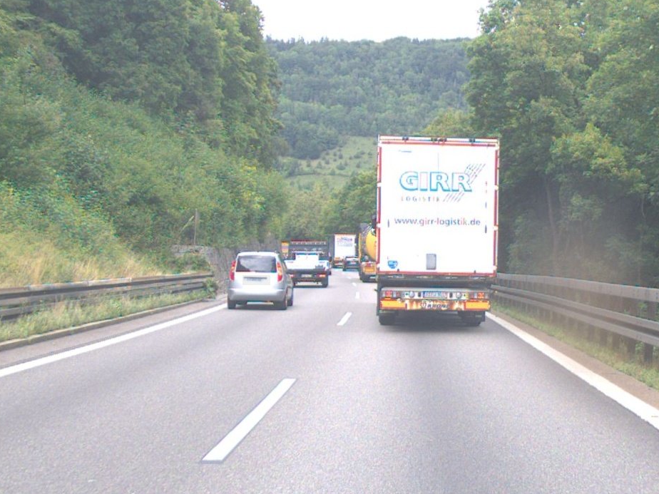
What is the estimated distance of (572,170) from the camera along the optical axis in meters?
48.7

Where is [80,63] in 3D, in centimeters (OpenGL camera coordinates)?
(-1109, 785, -5346)

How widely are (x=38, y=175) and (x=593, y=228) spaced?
77.4 feet

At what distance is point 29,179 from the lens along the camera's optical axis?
35.5m

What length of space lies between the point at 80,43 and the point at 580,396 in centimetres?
4377

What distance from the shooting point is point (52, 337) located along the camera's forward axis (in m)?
21.2

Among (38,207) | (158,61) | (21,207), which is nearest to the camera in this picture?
(21,207)

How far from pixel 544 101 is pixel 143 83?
60.5 feet

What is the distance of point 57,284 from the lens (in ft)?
76.5

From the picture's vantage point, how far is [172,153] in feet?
151

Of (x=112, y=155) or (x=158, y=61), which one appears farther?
(x=158, y=61)

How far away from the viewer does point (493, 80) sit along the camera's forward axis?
178ft

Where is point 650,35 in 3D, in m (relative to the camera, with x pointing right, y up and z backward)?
(10.04, 6.30, -35.32)

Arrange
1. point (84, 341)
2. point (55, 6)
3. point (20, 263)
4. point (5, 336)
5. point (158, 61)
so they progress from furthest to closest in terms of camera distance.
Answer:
1. point (158, 61)
2. point (55, 6)
3. point (20, 263)
4. point (84, 341)
5. point (5, 336)

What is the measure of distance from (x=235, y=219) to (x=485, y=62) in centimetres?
1496

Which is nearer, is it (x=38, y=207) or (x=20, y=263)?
(x=20, y=263)

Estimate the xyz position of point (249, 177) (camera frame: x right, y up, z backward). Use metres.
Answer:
(-3.98, 3.31, -59.10)

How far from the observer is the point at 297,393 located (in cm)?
1294

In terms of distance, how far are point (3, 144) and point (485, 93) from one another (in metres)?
30.3

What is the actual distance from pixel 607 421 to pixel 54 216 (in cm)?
2597

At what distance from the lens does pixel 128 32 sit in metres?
53.8

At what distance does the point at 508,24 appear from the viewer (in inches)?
2158
